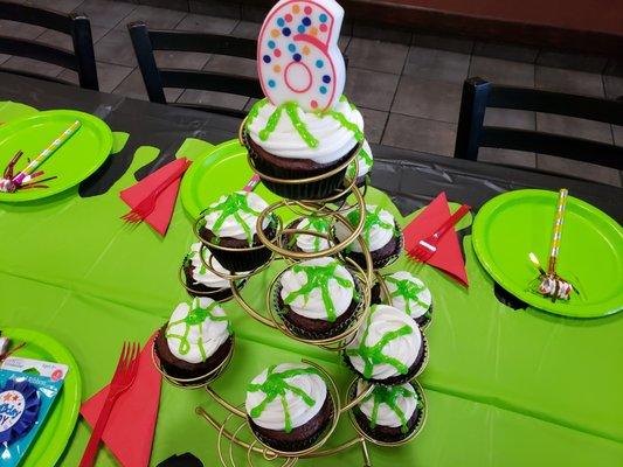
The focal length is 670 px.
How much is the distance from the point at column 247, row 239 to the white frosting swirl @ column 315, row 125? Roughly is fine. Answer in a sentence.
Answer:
The point at column 247, row 239 and the white frosting swirl @ column 315, row 125 are 12 cm apart.
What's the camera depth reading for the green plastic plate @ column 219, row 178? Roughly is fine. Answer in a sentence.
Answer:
From the lens, the green plastic plate @ column 219, row 178 is about 79 cm away.
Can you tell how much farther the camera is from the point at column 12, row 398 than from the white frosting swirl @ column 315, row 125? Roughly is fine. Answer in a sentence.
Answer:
The depth offset of the point at column 12, row 398 relative to the white frosting swirl @ column 315, row 125 is 13 cm.
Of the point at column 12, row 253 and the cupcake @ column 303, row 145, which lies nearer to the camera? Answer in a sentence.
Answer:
Out of the point at column 12, row 253 and the cupcake @ column 303, row 145, closest to the camera is the cupcake @ column 303, row 145.
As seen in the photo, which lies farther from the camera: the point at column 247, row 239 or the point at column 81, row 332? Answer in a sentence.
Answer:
Between the point at column 81, row 332 and the point at column 247, row 239, the one that lies farther from the camera is the point at column 81, row 332.
